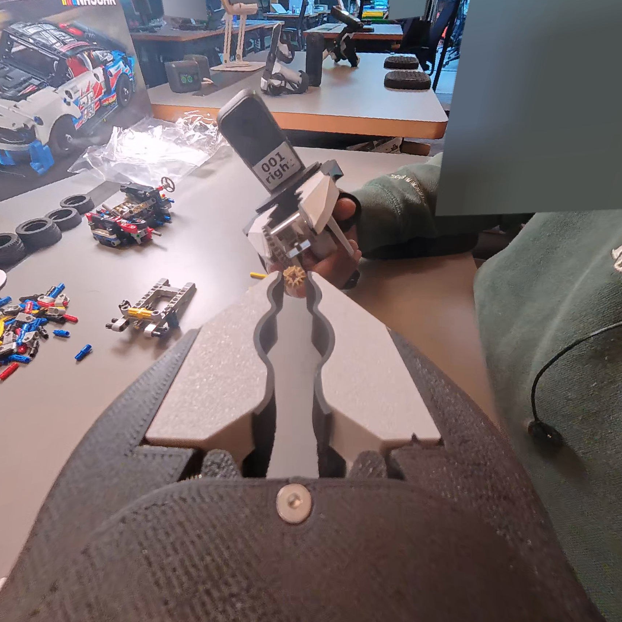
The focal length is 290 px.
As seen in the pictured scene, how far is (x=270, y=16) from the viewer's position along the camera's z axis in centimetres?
460.6

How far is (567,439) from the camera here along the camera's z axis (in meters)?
0.192

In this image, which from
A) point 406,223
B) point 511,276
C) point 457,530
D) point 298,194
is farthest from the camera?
point 406,223

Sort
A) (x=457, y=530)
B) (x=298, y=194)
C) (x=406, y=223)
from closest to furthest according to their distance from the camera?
1. (x=457, y=530)
2. (x=298, y=194)
3. (x=406, y=223)

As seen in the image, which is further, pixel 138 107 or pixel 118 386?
pixel 138 107

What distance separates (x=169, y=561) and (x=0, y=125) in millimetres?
668

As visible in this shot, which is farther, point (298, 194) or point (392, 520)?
point (298, 194)

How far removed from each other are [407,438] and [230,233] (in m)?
0.395

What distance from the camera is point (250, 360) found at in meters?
0.084

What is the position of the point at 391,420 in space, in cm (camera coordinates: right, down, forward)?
(1.8, 2.5, 7.0)

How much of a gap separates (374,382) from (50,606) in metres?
0.069

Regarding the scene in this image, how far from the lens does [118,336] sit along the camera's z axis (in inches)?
11.09

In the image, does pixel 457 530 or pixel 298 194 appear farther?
pixel 298 194

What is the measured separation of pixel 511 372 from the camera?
0.245 metres

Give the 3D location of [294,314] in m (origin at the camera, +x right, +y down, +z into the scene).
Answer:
(-0.019, 0.003, 0.312)

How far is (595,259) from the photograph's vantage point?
204 millimetres

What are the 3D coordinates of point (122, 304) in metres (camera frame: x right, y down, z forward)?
(-0.187, -0.007, 0.280)

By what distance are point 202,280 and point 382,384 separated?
1.009ft

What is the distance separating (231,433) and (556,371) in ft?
0.751

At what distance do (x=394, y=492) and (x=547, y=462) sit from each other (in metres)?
0.213

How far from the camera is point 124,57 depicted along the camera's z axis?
0.526m

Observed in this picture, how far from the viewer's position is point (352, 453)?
0.072 m

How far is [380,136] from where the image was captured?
616 mm
